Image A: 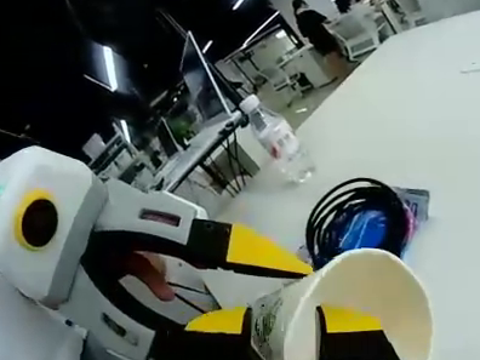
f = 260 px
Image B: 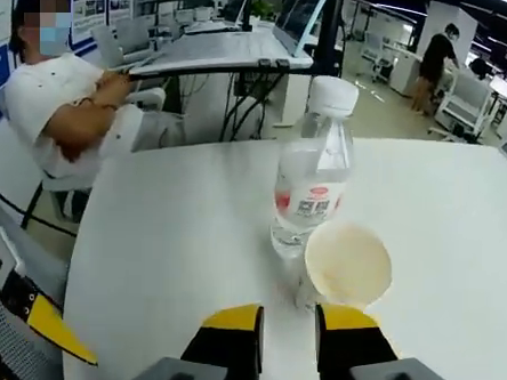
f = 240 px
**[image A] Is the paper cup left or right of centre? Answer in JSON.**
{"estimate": "right"}

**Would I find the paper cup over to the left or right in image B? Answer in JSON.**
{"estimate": "right"}

